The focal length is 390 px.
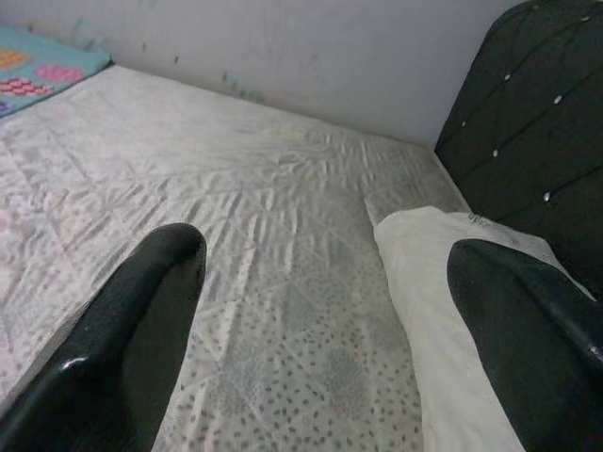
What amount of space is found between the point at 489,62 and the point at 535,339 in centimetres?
129.6

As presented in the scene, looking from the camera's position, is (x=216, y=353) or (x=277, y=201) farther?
(x=277, y=201)

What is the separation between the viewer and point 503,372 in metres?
0.078

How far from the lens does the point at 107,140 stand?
34.65 inches

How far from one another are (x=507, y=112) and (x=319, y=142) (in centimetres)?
52.6

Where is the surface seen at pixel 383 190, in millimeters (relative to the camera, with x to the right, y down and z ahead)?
(211, -97, 1036)

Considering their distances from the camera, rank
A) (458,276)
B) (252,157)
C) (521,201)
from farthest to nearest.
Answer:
(252,157), (521,201), (458,276)

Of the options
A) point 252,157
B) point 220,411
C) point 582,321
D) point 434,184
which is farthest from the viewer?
point 434,184

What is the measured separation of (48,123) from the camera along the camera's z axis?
2.880 ft

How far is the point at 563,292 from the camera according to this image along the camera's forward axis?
0.068m

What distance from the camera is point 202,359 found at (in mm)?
488

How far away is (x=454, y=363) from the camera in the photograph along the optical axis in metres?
0.458

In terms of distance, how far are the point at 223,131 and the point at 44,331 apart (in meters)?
0.746

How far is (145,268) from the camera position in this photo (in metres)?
0.073

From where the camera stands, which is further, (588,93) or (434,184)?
(434,184)

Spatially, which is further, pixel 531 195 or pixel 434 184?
pixel 434 184

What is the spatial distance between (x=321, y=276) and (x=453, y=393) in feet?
1.007

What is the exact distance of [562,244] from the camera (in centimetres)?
72.8

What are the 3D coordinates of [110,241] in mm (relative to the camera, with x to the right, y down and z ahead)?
(-318, 24, 618)

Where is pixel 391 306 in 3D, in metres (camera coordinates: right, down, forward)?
(0.150, 0.141, 0.674)

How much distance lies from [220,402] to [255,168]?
24.29 inches

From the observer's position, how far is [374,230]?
2.687 feet

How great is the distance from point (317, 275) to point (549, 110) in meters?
0.641
